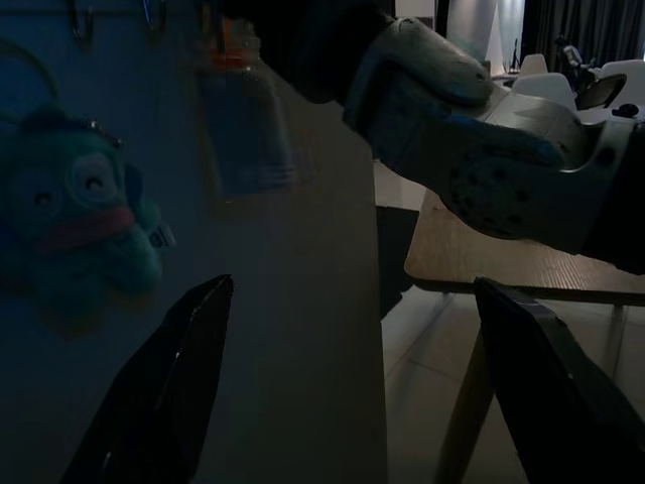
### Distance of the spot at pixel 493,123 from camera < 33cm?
Yep

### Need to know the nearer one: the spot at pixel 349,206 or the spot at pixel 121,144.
The spot at pixel 121,144

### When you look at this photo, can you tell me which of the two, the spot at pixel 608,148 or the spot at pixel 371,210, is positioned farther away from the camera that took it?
The spot at pixel 371,210

